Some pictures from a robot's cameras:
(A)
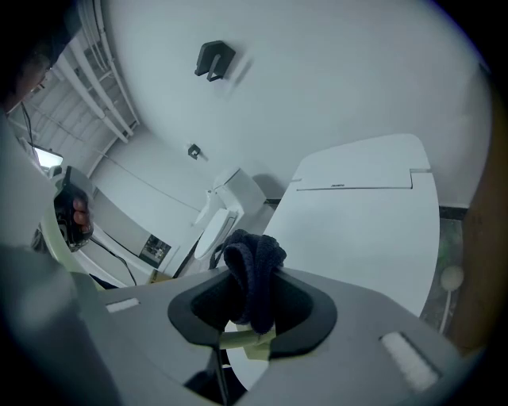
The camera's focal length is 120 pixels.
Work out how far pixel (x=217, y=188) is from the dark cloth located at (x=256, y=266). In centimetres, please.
98.3 centimeters
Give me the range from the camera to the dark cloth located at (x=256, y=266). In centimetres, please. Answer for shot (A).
9.0 centimeters
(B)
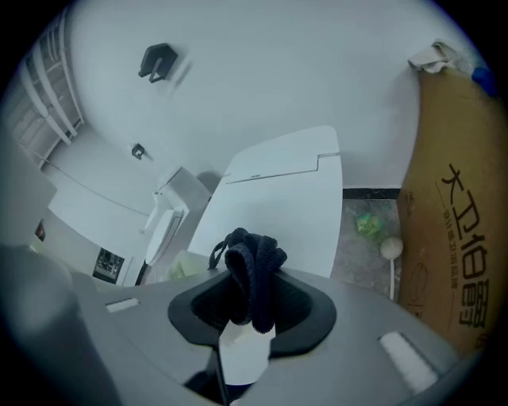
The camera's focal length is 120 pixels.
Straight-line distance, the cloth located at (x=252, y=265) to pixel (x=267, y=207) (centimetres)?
17.8 centimeters
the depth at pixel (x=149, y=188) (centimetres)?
184.7 centimeters
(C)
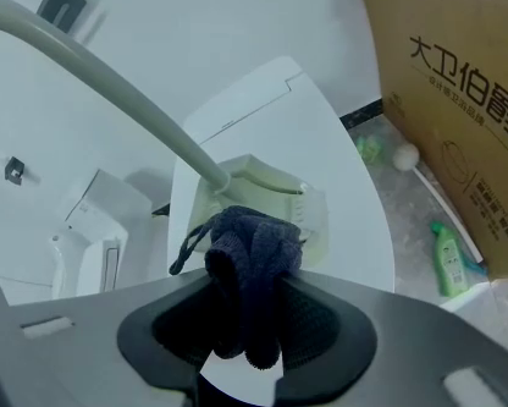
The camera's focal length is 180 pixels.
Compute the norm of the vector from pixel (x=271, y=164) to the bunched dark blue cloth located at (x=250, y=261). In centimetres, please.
23.1 centimeters
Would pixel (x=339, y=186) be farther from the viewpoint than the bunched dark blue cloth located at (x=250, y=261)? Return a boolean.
True
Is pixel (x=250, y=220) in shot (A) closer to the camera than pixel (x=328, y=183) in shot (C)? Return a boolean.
False
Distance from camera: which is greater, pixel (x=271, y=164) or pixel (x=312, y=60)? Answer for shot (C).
Pixel (x=312, y=60)
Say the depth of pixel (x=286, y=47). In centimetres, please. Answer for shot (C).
47.6 centimeters
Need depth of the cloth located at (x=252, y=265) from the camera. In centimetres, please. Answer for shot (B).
8.8 centimeters
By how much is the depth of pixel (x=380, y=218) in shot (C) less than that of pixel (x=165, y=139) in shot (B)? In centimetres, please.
56.3 centimeters
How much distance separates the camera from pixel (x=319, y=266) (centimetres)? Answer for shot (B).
14.5 centimeters
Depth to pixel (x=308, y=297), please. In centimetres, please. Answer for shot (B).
5.3 centimeters
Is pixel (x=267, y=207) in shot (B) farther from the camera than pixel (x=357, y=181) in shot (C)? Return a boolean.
True
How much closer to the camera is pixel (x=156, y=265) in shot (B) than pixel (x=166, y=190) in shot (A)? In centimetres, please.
150.4 centimeters
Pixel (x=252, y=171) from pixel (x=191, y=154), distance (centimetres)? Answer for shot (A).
86.8 centimeters
